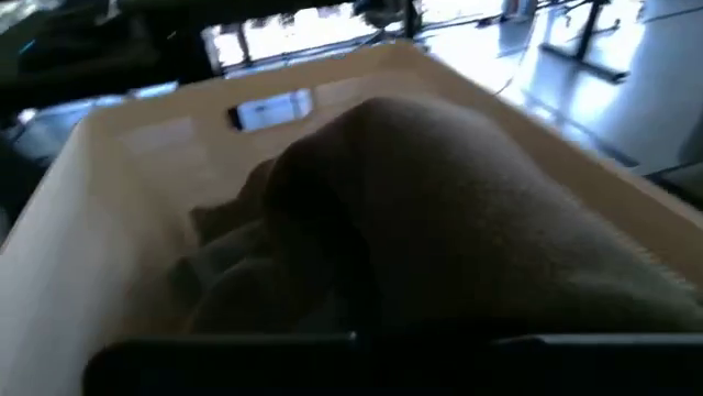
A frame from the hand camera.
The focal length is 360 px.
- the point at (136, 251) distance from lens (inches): 10.4
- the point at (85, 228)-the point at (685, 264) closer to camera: point at (685, 264)
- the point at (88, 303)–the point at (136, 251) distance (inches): 2.8
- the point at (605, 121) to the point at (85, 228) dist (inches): 90.9
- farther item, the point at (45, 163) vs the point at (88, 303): point at (45, 163)
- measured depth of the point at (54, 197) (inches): 8.1
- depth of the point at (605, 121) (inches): 74.8
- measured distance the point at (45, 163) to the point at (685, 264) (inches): 18.6
